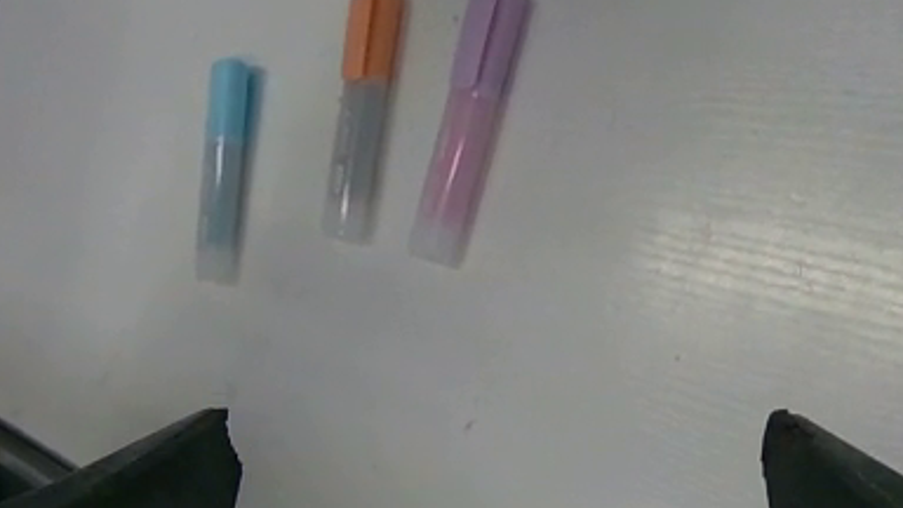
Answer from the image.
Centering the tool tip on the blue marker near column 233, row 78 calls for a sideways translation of 0.153 meters to the left.
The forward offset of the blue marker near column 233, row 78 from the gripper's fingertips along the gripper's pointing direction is 0.321 meters.
